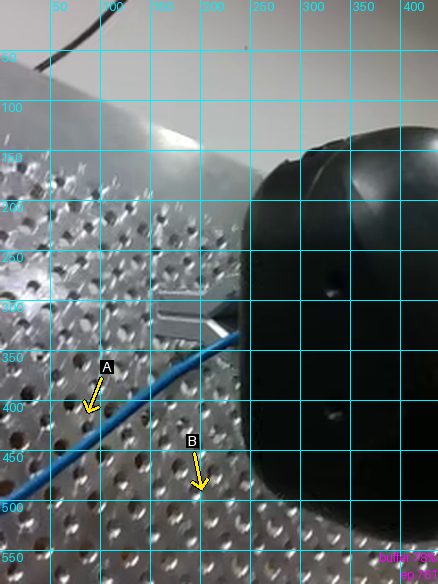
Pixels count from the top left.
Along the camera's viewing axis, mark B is twenty-eight centimetres out.
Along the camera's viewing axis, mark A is twenty-six centimetres out.
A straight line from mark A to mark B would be seven centimetres long.
